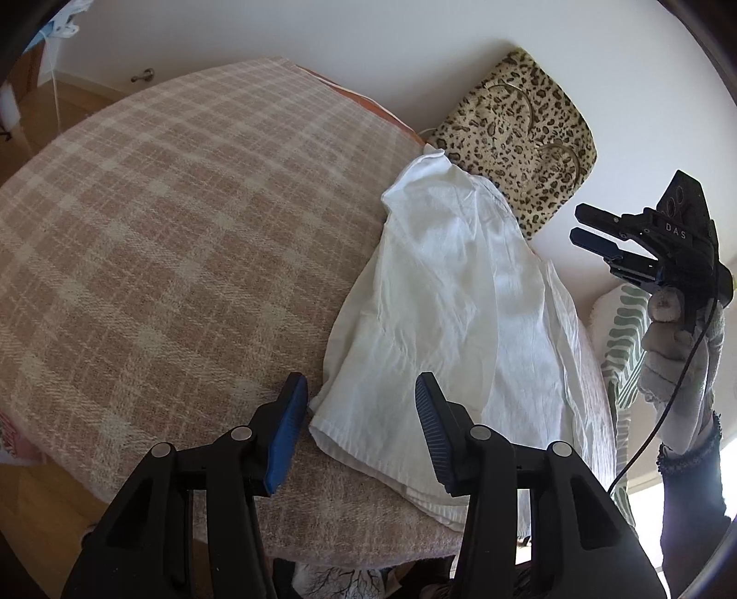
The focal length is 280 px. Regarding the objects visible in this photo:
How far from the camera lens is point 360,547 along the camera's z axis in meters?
0.093

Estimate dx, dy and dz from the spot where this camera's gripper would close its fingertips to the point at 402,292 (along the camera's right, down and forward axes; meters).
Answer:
(0.023, -0.044, 0.037)

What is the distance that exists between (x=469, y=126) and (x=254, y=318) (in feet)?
1.893

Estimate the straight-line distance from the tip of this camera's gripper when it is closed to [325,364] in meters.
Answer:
0.020

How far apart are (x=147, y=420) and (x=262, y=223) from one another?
119 mm

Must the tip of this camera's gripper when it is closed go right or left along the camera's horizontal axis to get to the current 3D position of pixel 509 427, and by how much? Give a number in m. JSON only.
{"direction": "right", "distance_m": 0.108}

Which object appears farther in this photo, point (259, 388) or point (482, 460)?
point (259, 388)

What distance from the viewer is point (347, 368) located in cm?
12.6

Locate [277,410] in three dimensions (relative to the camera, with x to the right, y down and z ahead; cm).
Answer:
(-2.9, 3.4, 8.6)

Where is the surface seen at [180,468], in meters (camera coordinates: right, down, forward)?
(-0.051, 0.045, 0.057)

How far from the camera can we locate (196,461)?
0.062 m

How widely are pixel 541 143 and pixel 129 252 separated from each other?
0.718 metres

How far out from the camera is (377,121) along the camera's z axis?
0.387 m

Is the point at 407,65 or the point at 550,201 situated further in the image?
the point at 550,201

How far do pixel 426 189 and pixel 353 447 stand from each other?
0.806ft

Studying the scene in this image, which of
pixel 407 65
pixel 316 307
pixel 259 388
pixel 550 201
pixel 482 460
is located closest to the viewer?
pixel 482 460

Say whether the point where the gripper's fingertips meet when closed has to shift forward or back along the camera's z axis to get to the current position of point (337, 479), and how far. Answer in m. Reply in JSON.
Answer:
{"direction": "back", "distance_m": 0.024}

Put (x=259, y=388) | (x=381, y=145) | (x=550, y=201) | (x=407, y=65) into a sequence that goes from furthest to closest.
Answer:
1. (x=550, y=201)
2. (x=407, y=65)
3. (x=381, y=145)
4. (x=259, y=388)

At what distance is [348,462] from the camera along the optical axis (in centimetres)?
11.2

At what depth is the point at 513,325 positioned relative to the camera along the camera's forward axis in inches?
10.24

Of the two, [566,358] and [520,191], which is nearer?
[566,358]

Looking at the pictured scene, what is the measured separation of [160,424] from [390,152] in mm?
371

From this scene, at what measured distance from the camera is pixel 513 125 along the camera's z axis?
1.495 ft

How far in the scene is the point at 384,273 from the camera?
16.9cm

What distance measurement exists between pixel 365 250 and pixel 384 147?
220 mm

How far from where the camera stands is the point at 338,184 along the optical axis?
0.706 ft

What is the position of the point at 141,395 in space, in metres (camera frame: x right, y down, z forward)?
(-0.083, 0.033, 0.077)
